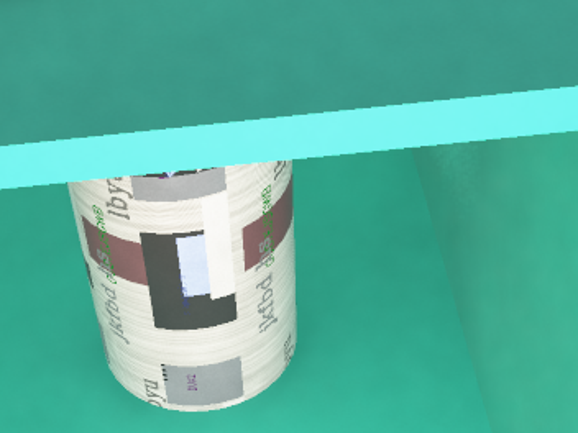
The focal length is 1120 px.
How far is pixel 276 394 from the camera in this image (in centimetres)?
41.4

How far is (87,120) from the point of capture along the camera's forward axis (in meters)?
0.202

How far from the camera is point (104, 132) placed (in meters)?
0.200

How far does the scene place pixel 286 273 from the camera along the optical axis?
38.6 centimetres

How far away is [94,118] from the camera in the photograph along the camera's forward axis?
0.203 m

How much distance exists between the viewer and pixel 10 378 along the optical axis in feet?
1.386

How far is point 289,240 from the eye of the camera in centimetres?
38.1
